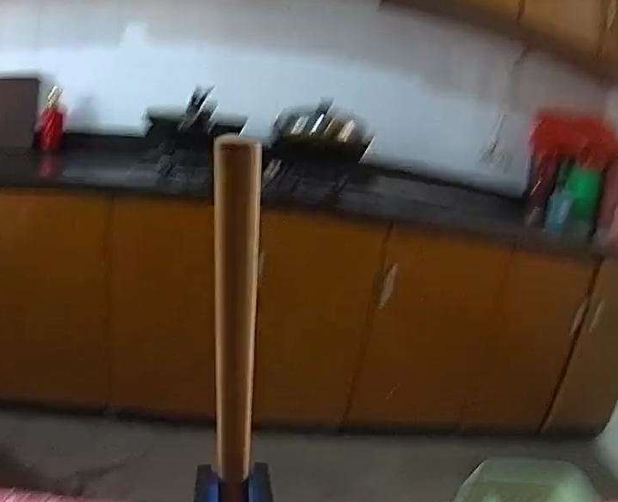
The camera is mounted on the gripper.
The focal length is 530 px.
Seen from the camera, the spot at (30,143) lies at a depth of 66.9in.
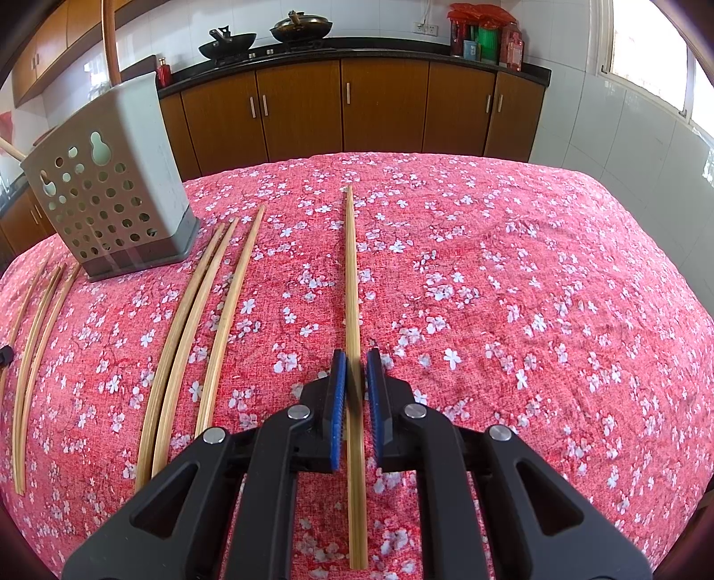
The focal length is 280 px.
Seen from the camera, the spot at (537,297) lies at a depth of 6.2in.
